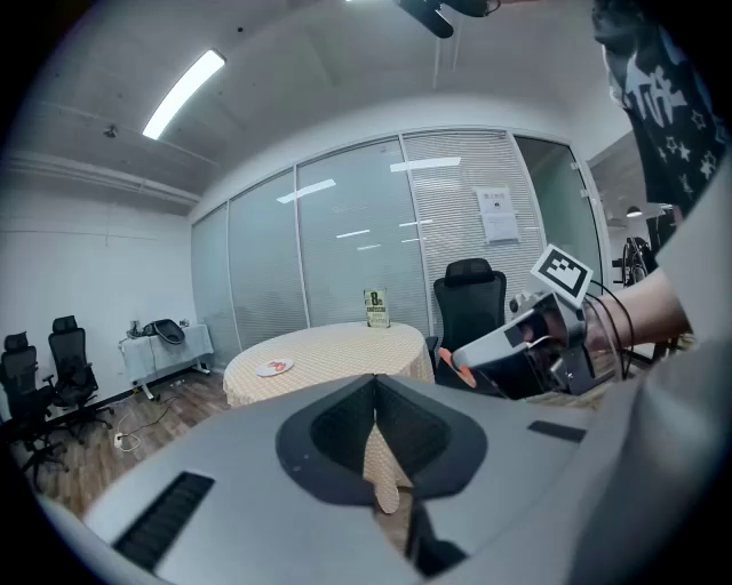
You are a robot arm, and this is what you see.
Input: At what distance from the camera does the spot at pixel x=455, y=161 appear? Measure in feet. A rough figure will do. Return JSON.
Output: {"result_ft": 4}
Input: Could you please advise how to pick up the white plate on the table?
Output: Grip it gently by the rim and keep it level so that nothing on it slides off.
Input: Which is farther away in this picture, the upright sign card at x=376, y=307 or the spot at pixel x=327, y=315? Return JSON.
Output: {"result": "spot at pixel x=327, y=315"}
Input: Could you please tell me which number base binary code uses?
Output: Base two
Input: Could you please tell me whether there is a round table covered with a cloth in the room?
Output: Yes, there is.
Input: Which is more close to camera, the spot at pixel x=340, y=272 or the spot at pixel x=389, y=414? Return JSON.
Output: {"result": "spot at pixel x=389, y=414"}
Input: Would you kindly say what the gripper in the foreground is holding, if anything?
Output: Nothing that can be seen
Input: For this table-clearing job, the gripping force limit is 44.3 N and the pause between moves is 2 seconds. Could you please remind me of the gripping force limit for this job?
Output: 44.3 N
